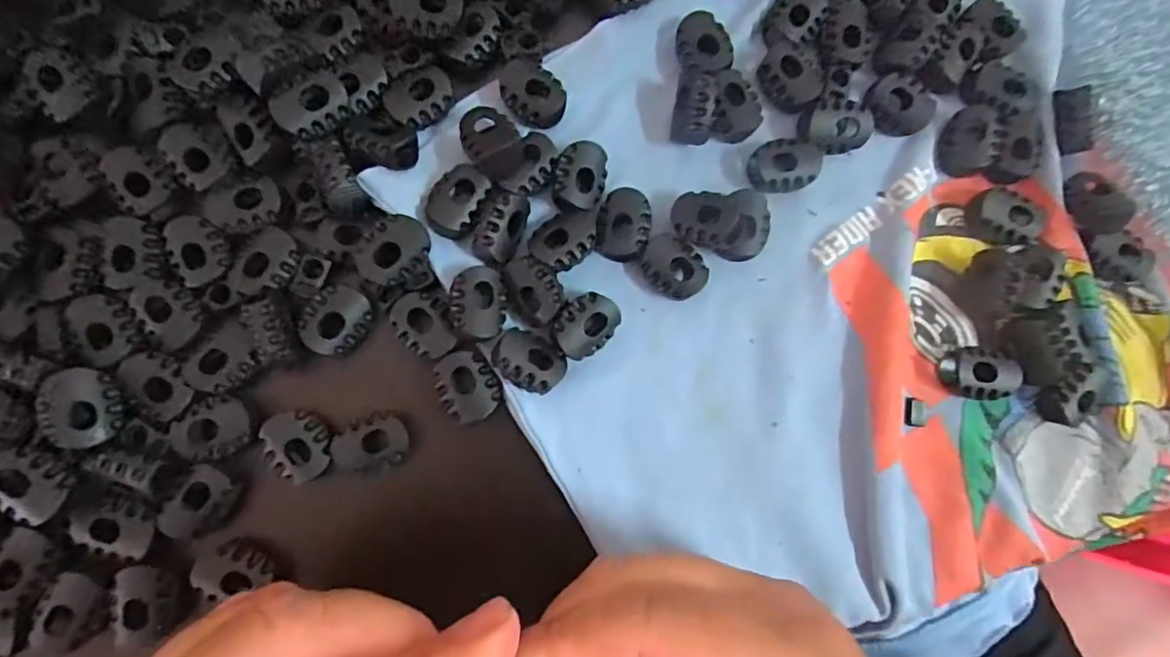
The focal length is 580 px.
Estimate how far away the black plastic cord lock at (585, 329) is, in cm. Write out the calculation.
Opposite edges: (557, 345), (614, 302)
Real size ≈ 2.2 cm
Apparent size = sqrt((614 - 557)^2 + (345 - 302)^2) = 71 px
Distance from the camera = focal length * real size / apparent size = 580 * 2.2 / 71 = 18.0 cm
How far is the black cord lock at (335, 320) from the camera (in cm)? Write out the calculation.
Opposite edges: (298, 320), (370, 320)
Real size ≈ 2.1 cm
Apparent size = 370 - 298 = 72 px
Distance from the camera = focal length * real size / apparent size = 580 * 2.1 / 72 = 16.9 cm
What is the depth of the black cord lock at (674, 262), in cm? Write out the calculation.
Opposite edges: (644, 250), (705, 286)
Real size ≈ 2.2 cm
Apparent size = sqrt((705 - 644)^2 + (286 - 250)^2) = 71 px
Distance from the camera = focal length * real size / apparent size = 580 * 2.2 / 71 = 18.0 cm
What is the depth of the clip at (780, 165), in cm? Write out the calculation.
Opposite edges: (745, 164), (823, 164)
Real size ≈ 2.5 cm
Apparent size = 823 - 745 = 78 px
Distance from the camera = focal length * real size / apparent size = 580 * 2.5 / 78 = 18.6 cm
